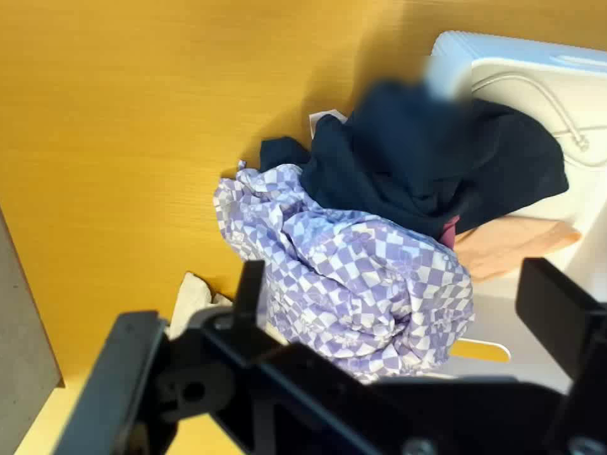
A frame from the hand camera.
i need the depth for the spot at pixel 30,281
Measure in inches.
30.4 inches
Please tell me the depth of the purple-checked cloth near 349,259 as seen from the camera. Measure in inches.
17.5 inches
Quick one: how much further out is the spot at pixel 465,182 than the navy garment near 439,163 (inches)?
5.7 inches
How far from the navy garment near 439,163 is the spot at pixel 284,146 (inches)?
8.4 inches
What's the depth to the spot at pixel 327,205 (inches)?
19.2 inches
Who's farther from the camera here, the spot at pixel 40,103 or the spot at pixel 116,254?
the spot at pixel 116,254
Give me the direct distance from the purple-checked cloth near 349,259 to the spot at pixel 515,254. Measure in inches.
12.3 inches
